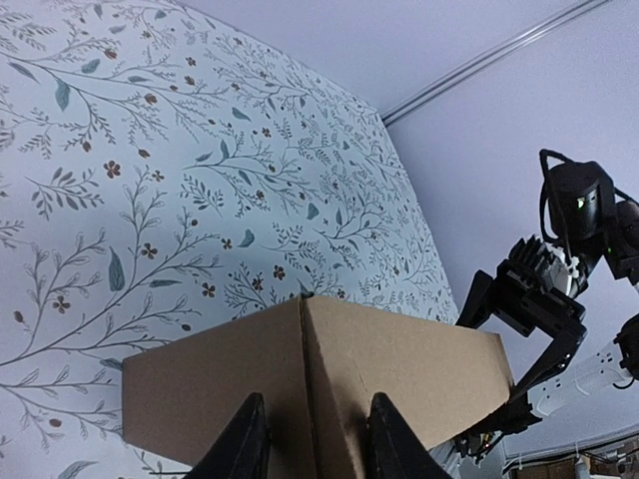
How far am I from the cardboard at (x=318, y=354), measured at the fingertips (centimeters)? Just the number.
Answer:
1.9
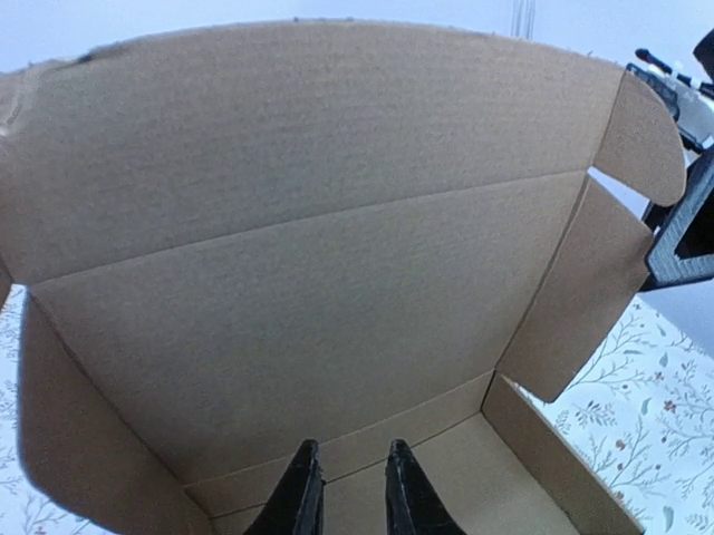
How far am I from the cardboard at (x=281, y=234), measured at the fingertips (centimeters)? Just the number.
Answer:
6.9
